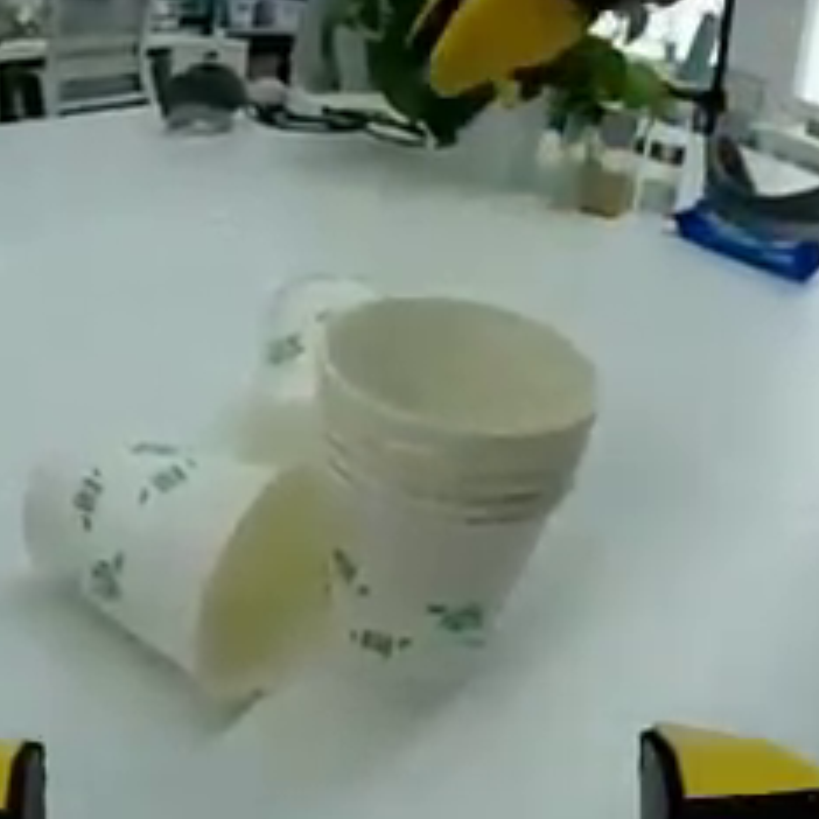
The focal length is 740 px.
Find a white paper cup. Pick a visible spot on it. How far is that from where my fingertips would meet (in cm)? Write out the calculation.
Where the fingertips would meet: at (321, 687), depth ≈ 12.4 cm
White paper cup: at (197, 544), depth ≈ 19.3 cm
Forward = object depth - fingertip depth = 19.3 - 12.4 = 6.9 cm
Right of the fingertips ≈ -3.4 cm
Down from the fingertips ≈ -1.2 cm
Total distance = √(forward² + right² + down²) = √(6.9² + (-3.4)² + (-1.2)²) = 7.8 cm
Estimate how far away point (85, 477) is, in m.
0.22
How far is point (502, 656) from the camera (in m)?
0.24
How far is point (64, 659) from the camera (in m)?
0.22
